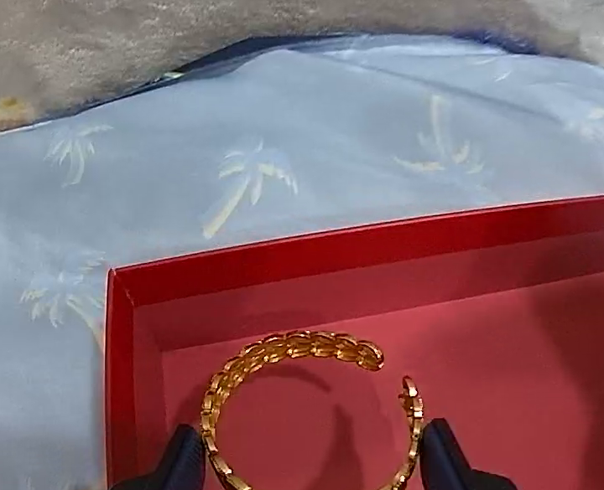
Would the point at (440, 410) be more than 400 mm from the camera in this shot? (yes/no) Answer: no
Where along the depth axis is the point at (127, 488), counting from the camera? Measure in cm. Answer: around 8.0 cm
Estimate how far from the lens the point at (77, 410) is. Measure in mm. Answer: around 164 mm
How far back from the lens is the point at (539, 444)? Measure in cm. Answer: around 15.1 cm
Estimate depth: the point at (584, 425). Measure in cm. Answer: around 15.3 cm
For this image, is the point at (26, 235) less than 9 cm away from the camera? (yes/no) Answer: no
